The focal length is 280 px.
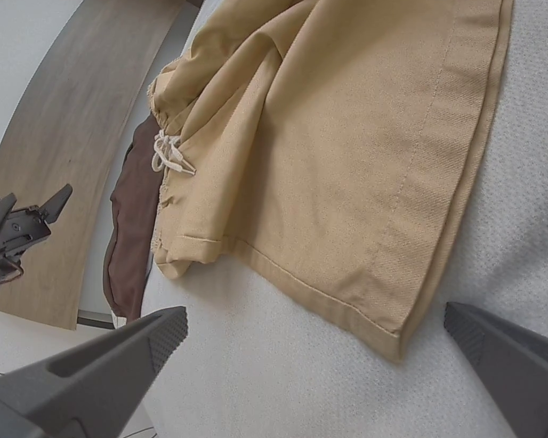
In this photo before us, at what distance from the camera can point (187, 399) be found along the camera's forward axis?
219 mm

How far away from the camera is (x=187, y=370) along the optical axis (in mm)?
227

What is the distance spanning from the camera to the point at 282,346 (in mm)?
133

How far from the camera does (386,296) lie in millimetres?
89

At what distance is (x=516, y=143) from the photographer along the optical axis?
5.9cm

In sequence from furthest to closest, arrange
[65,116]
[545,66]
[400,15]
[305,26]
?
1. [65,116]
2. [305,26]
3. [400,15]
4. [545,66]

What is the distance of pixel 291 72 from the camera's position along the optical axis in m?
0.15

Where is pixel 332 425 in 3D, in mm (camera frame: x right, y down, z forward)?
(20, 83, 97)

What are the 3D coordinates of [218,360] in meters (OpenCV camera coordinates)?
(-0.039, 0.097, 0.184)

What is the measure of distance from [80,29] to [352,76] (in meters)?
1.22

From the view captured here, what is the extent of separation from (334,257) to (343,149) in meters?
0.05

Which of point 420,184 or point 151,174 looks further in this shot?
point 151,174

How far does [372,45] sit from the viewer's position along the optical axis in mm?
111

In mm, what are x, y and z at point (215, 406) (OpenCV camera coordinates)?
(-43, 131, 178)

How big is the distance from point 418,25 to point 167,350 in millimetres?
161

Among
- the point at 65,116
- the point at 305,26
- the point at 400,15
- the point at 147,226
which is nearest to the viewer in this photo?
the point at 400,15

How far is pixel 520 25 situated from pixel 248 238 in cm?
17.3

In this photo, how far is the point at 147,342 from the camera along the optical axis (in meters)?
0.08

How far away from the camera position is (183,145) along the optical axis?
32.7 cm

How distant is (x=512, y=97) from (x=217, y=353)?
0.697 ft

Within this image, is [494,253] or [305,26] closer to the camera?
[494,253]

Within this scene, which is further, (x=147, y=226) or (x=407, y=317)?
(x=147, y=226)
